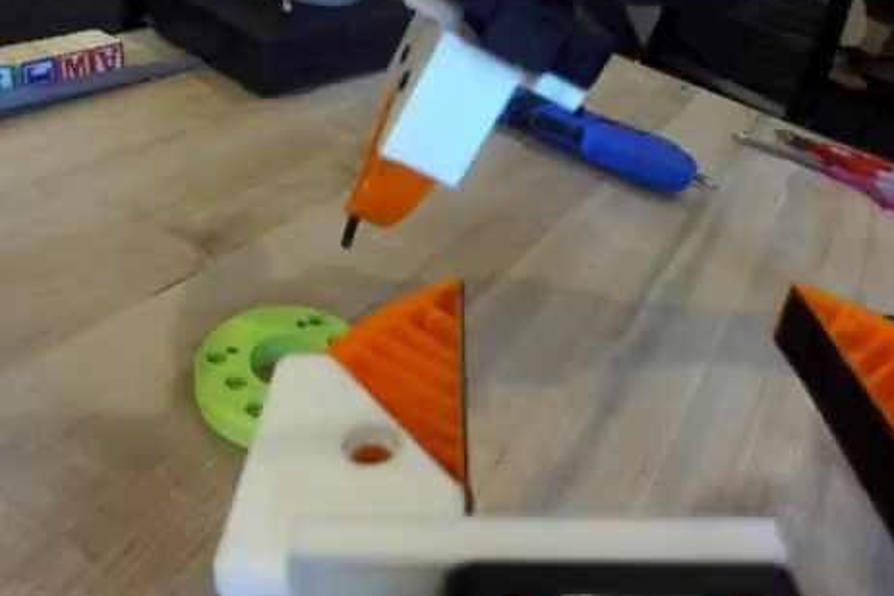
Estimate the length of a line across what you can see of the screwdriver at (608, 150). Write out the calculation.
Actual span ≈ 4.2 cm
Opposite edges: (602, 169), (619, 124)
Span in the image = √((619 - 602)² + (169 - 124)²) = 48 px
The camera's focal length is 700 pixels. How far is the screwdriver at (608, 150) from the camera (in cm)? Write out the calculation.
Depth = focal length · actual span / span in the image = 700 · 4.2 / 48 = 61.2 cm
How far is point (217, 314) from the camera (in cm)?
39.6
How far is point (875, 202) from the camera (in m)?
0.74
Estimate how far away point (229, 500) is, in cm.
30.6
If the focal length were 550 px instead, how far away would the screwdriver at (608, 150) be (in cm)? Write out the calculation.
Depth = focal length · actual span / span in the image = 550 · 4.2 / 48 = 48.1 cm
